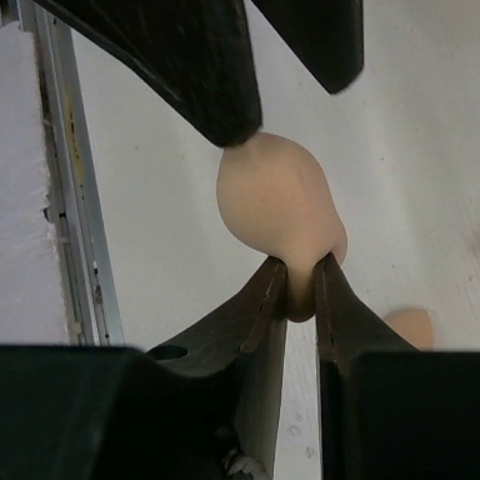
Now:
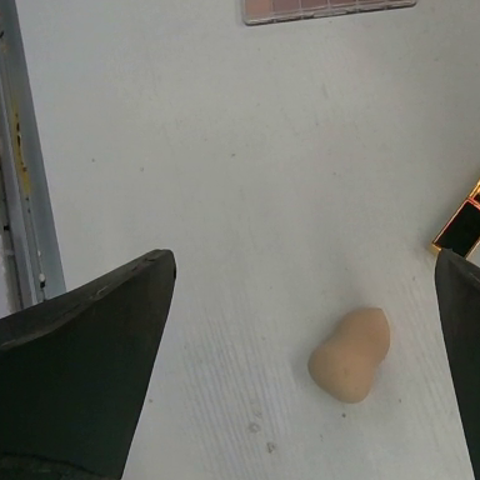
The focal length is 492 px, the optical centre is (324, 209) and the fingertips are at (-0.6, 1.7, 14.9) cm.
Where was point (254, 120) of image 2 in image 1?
[295, 101]
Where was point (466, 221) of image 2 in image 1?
out of view
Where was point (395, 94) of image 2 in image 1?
[453, 66]
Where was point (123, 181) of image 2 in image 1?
[166, 168]
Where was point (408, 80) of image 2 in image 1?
[469, 49]
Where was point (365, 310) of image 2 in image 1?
[409, 311]
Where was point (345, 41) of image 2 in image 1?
[397, 8]
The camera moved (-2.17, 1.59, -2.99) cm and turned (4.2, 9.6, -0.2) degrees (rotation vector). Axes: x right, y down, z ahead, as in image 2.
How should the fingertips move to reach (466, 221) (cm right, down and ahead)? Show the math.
In image 1: out of view, so can't triangulate
Estimated depth ≈ 29.6 cm
Right of the camera = (x - centre x) * depth / focal length = (466 - 324) * 29.6 / 492 = 8.5 cm
Down from the camera = (y - centre y) * depth / focal length = (221 - 209) * 29.6 / 492 = 0.7 cm
From the fingertips = (right, down, depth) - fingertips = (8.5, 0.7, 29.6) - (-0.6, 1.7, 14.9) = (9.1, -1.0, 14.7) cm
Between the fingers? no
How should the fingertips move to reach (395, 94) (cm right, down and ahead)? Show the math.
In image 1: (453, 66)
Lens distortion: small
Corrected for the turn = (453, 66) rotated by (-4.2, -9.6, 0.2) degrees = (367, 108)
Disparity in x = 367 - 395 = -28 px
Pixels from centre = 367 - 324 = 43 px
Depth = (focal length * move right - pixels from centre * move ahead) / disparity = (492 * (-2.17) - 43 * (-2.99)) / (-28) = (-1067.64 - (-128.57)) / (-28) = -939.07 / (-28) = 33.5 cm
Right of the camera = (x - centre x) * depth / focal length = (395 - 324) * 33.5 / 492 = 4.8 cm
Down from the camera = (y - centre y) * depth / focal length = (94 - 209) * 33.5 / 492 = -7.8 cm
From the fingertips = (right, down, depth) - fingertips = (4.8, -7.8, 33.5) - (-0.6, 1.7, 14.9) = (5.4, -9.5, 18.6) cm
Between the fingers? no
